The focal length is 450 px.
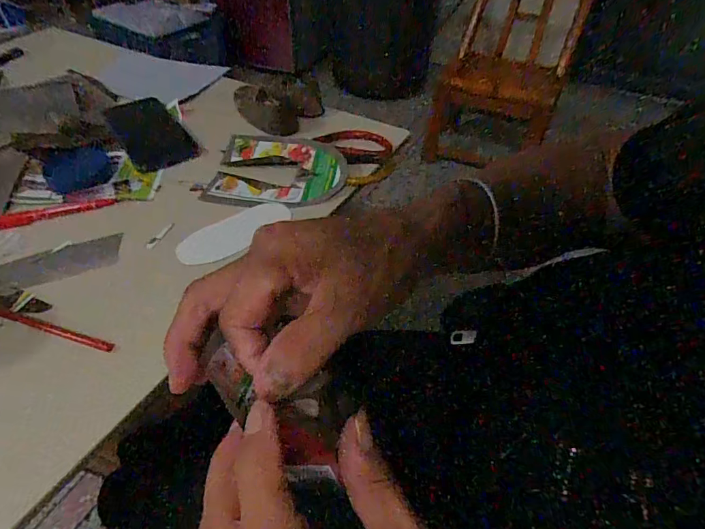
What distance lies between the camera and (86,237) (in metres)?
0.424

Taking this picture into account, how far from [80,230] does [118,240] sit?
0.040 m

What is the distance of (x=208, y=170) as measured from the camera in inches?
19.82

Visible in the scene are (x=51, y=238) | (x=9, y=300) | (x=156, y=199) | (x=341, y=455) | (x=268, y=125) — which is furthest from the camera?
(x=268, y=125)

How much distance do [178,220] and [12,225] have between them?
0.549 ft

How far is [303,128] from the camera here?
2.027ft

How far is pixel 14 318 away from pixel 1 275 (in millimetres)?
61

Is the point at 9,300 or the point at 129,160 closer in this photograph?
the point at 9,300

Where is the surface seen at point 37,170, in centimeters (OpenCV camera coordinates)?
(-35.9, -10.7, 47.6)

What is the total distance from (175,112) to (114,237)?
0.786 feet

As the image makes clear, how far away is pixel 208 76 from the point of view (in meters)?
0.750

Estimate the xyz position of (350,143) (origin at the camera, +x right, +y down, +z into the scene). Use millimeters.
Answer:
(-6, -147, 546)

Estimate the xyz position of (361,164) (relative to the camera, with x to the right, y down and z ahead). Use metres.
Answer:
(0.007, -0.115, 0.521)

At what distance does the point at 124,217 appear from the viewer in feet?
1.469

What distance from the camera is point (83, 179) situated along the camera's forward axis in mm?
479

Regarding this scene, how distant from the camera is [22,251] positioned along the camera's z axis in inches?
15.91

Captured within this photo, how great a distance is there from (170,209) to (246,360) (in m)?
0.304

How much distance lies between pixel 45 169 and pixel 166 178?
13.8 centimetres

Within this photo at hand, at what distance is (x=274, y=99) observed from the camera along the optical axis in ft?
1.878

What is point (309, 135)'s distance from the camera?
628 millimetres

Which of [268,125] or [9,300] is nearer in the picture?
[9,300]

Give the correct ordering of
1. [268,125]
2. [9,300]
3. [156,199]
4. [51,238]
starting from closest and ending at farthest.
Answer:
[9,300] < [51,238] < [156,199] < [268,125]

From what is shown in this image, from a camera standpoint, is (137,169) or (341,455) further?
(137,169)
